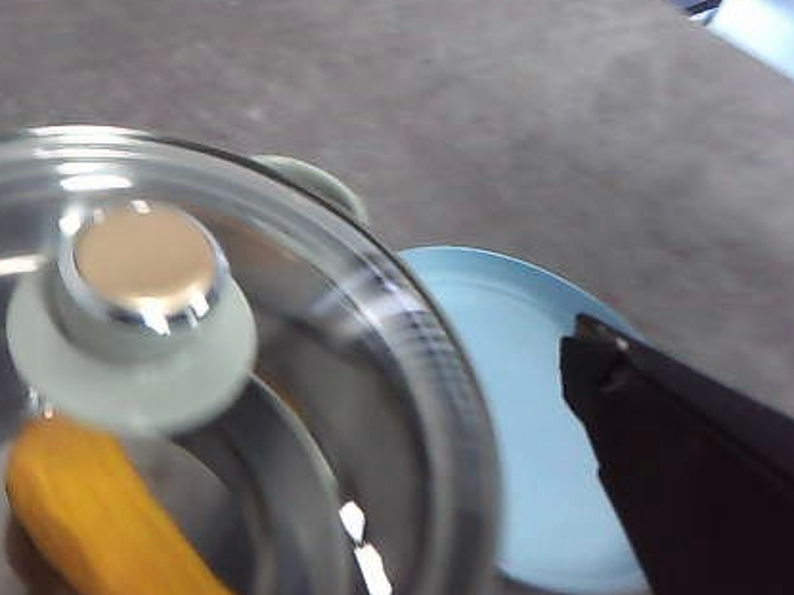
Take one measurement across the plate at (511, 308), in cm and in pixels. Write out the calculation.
True size ≈ 19.4 cm
Edge pixels: (507, 257), (611, 594)
Size in the image = √((611 - 507)² + (594 - 257)²) = 353 px
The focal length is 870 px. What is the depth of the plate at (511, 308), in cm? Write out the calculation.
Distance from the camera = focal length · true size / size in the image = 870 · 19.4 / 353 = 47.8 cm
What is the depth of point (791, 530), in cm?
8.5
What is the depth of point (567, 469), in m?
0.44
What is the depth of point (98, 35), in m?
0.66
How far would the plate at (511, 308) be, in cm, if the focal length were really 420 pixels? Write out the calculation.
Distance from the camera = focal length · true size / size in the image = 420 · 19.4 / 353 = 23.1 cm
